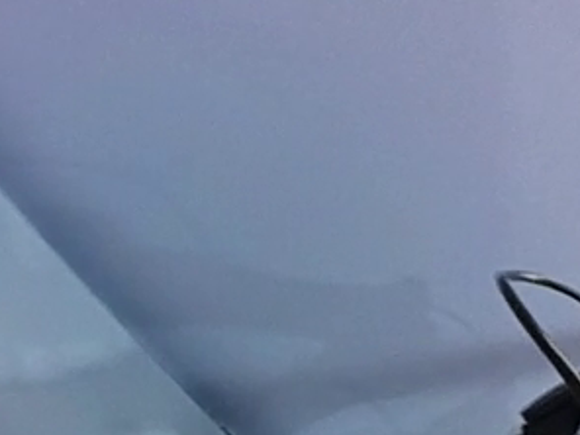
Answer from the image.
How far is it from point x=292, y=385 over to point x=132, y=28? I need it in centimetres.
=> about 47.4 centimetres
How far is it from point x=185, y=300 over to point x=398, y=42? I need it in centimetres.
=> about 40.0 centimetres
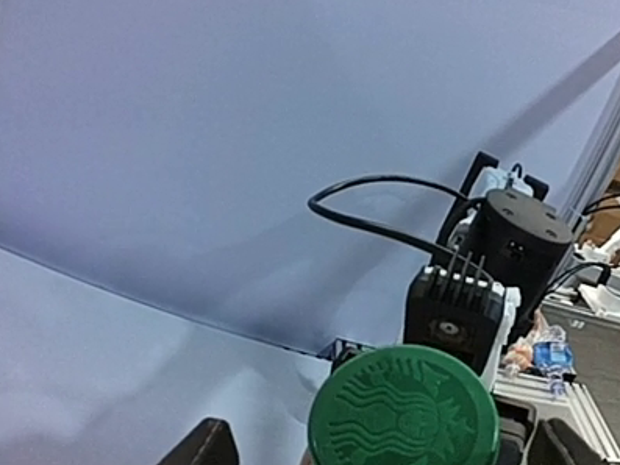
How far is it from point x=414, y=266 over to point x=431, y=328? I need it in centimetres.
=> about 69.2 centimetres
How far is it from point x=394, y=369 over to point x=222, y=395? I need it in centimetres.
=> about 70.6 centimetres
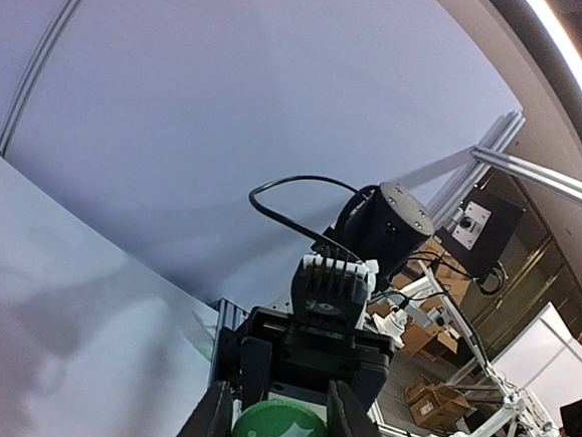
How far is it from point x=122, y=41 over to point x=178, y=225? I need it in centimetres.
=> about 45.6 centimetres
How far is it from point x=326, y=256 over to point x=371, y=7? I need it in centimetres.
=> about 71.2 centimetres
